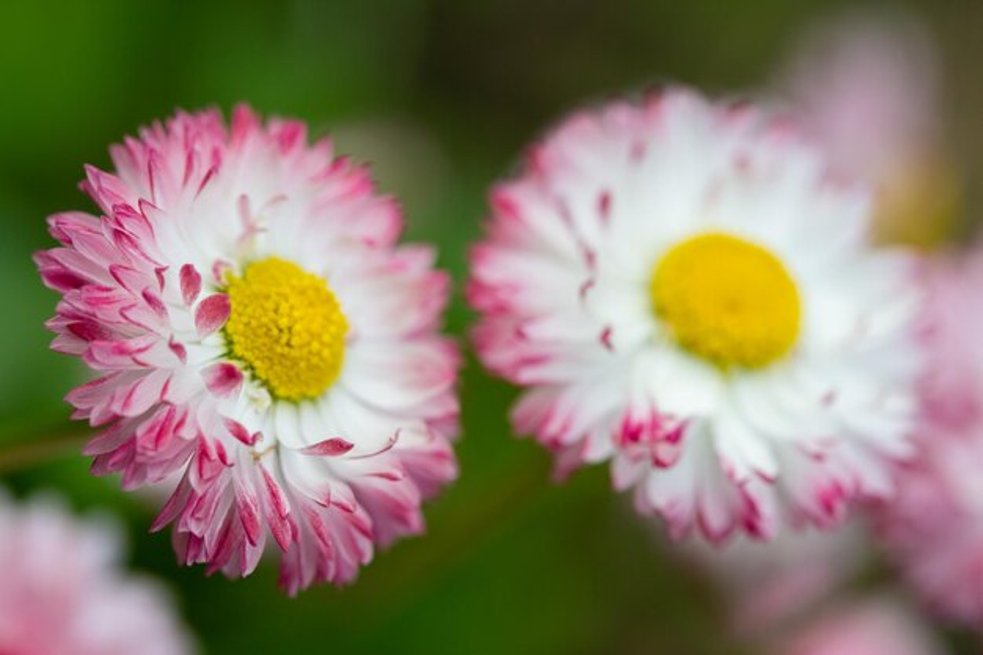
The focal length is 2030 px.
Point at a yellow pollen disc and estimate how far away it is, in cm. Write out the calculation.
Position in the image: (727, 300)
Edge pixels: (658, 263), (795, 340)
Size in the image = sqrt((795 - 658)^2 + (340 - 263)^2) = 157 px
True size ≈ 1.2 cm
Depth = focal length * true size / size in the image = 2030 * 1.2 / 157 = 15.5 cm
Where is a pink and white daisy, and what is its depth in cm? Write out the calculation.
Position in the image: (258, 343)
Edge pixels: (145, 131), (366, 559)
Size in the image = sqrt((366 - 145)^2 + (559 - 131)^2) = 482 px
True size ≈ 3.2 cm
Depth = focal length * true size / size in the image = 2030 * 3.2 / 482 = 13.5 cm
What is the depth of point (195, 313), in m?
0.128
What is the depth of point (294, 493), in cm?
13.1
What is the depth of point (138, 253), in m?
0.126
